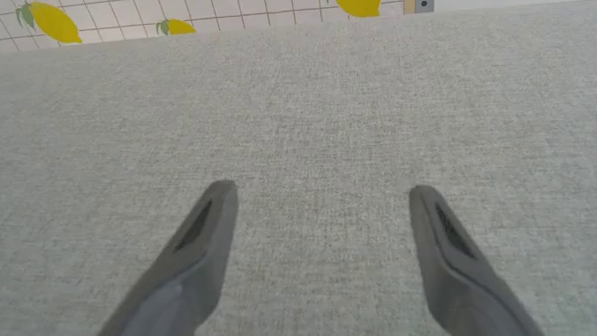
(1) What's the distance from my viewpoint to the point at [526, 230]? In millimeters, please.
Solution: ~127 millimeters
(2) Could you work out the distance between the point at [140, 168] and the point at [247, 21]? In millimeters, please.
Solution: ~688 millimeters
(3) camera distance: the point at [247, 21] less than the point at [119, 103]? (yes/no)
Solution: No
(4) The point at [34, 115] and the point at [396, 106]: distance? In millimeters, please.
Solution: ~180 millimeters
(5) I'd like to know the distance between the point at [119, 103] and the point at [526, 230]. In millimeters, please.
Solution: ~188 millimeters
